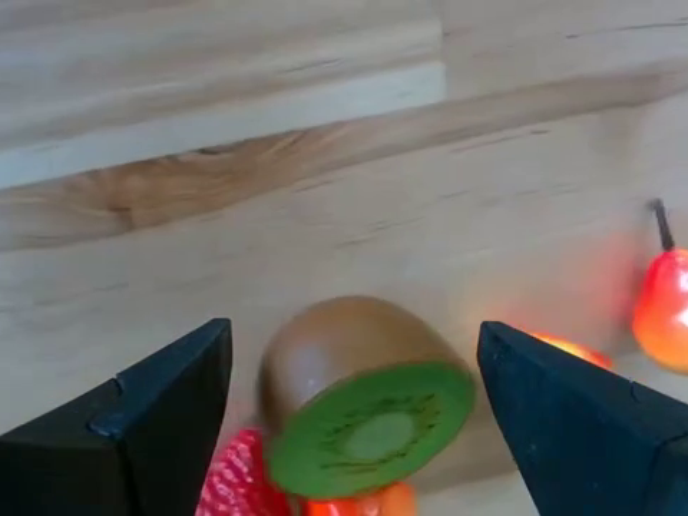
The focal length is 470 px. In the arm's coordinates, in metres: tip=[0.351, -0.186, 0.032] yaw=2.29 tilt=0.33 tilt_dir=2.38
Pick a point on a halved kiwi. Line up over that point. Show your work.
Halved kiwi: at (367, 402)
Spot straight below the gripper: (353, 342)
Error right in the image: about -0.008 m (measured parallel to the ground, though from here the point appears right of the landing spot)
Error up in the image: about 0.000 m
Image right, in the arm's axes = (cos(yaw), sin(yaw)) = (cos(2.29), sin(2.29)) = (-0.659, 0.752)
Image up, in the arm's axes = (-sin(yaw), cos(yaw)) = (-0.752, -0.659)
Move = error right * image right + error up * image up = -0.008 * (-0.659, 0.752) + 0.000 * (-0.752, -0.659) = (0.005, -0.006) m
Target = tip + move = (0.351, -0.186) + (0.005, -0.006) = (0.356, -0.192) m
Length of the move = sqrt(0.005^2 + (-0.006)^2) = 0.008 m
Already lined up (within 0.02 m)? 0.008 < 0.02, so yes
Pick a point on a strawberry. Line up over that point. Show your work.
Strawberry: at (237, 480)
Spot straight below the gripper: (353, 342)
Error right in the image: about -0.029 m
Error up in the image: about -0.037 m
Image right, in the arm's axes = (cos(yaw), sin(yaw)) = (cos(2.29), sin(2.29)) = (-0.659, 0.752)
Image up, in the arm's axes = (-sin(yaw), cos(yaw)) = (-0.752, -0.659)
Move = error right * image right + error up * image up = -0.029 * (-0.659, 0.752) + (-0.037) * (-0.752, -0.659) = (0.047, 0.003) m
Target = tip + move = (0.351, -0.186) + (0.047, 0.003) = (0.398, -0.183) m
Length of the move = sqrt(0.047^2 + 0.003^2) = 0.047 m
Already lined up (within 0.02 m)? 0.047 >= 0.02, so no
